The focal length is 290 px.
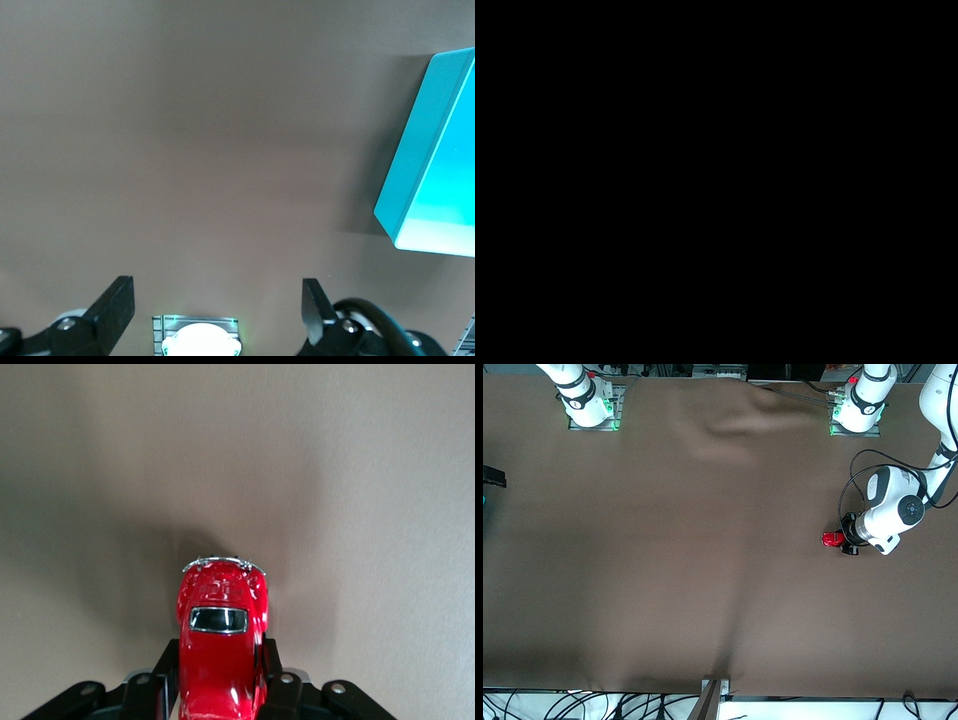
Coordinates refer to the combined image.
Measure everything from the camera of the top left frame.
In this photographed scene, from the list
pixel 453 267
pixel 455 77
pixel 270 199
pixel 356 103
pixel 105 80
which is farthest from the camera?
pixel 453 267

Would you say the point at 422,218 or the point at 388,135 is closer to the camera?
the point at 388,135

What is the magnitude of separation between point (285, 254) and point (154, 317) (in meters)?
0.34

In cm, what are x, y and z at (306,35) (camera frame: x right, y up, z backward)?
(10.4, 22.2, -44.0)

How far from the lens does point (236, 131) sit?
0.49m

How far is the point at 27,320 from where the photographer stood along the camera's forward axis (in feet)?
2.12

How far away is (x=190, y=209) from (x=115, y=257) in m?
0.19

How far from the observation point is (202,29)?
1.414 feet

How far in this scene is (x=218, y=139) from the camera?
1.637 ft

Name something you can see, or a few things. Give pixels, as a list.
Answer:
- box (437, 164)

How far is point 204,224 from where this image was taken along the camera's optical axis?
1.851 feet

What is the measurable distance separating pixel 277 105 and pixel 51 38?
361 millimetres

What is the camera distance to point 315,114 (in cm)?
48.8

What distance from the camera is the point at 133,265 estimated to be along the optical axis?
59.8 centimetres

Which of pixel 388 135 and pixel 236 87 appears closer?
pixel 236 87

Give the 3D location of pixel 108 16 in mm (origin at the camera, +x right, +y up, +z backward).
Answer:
(-193, 240, -419)

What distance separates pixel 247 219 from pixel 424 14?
1.458 ft

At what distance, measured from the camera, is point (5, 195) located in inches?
20.63
